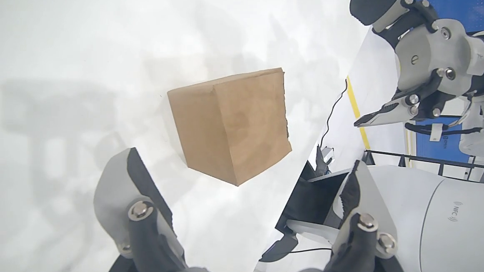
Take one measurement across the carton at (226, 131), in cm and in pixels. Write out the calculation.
Real size: about 11.6 cm
Edges: (171, 141), (286, 122)
Apparent size = sqrt((286 - 171)^2 + (141 - 122)^2) = 117 px
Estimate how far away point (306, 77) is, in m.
0.35
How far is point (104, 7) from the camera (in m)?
0.14
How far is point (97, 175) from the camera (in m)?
0.16
